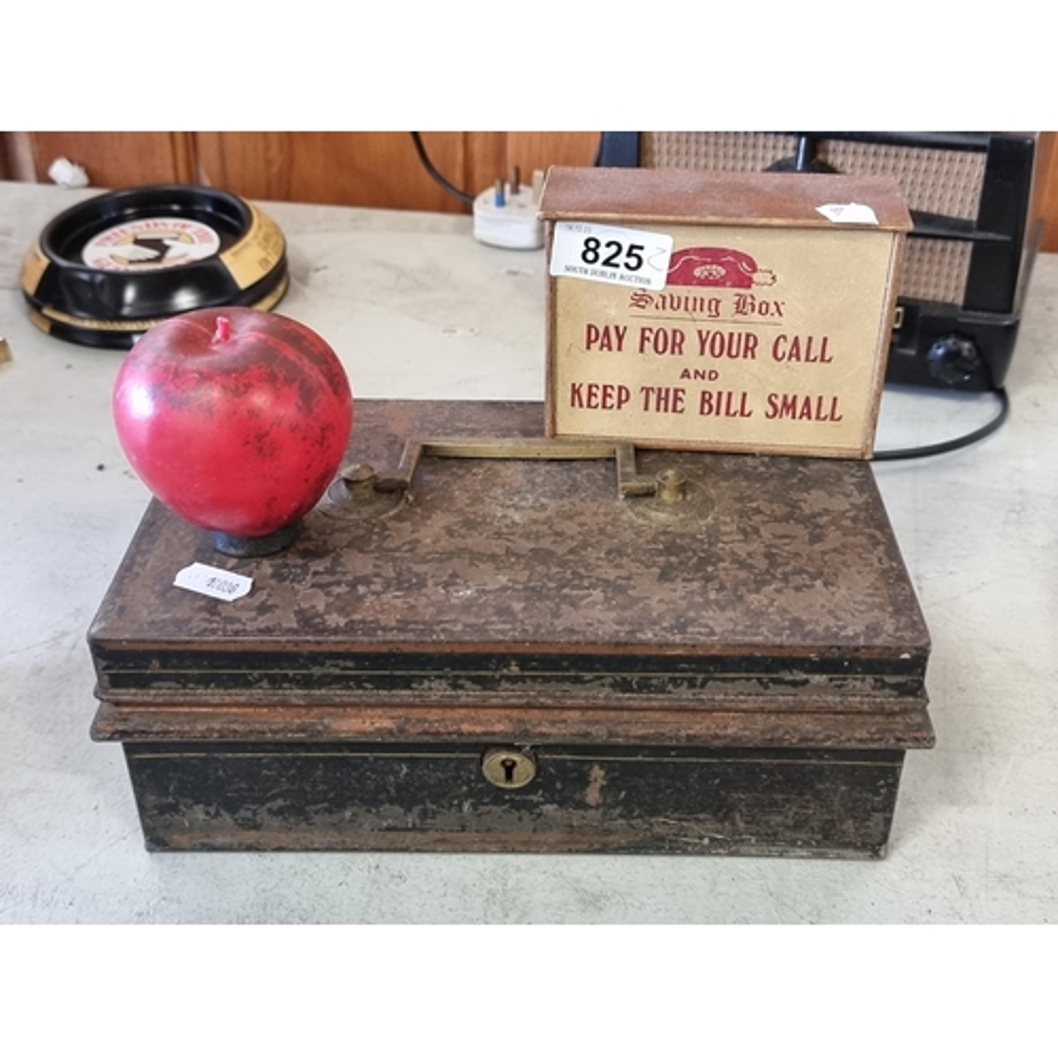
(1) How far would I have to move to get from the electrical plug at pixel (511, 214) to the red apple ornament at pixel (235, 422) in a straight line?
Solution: approximately 46.8 centimeters
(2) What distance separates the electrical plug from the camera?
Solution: approximately 110.7 centimeters
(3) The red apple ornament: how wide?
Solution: approximately 8.4 centimeters
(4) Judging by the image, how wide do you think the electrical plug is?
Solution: approximately 4.6 centimeters
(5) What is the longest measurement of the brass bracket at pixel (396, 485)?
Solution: approximately 13.6 centimeters
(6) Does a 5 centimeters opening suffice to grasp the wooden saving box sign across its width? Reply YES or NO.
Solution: NO
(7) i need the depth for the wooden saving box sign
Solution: approximately 74.3 centimeters
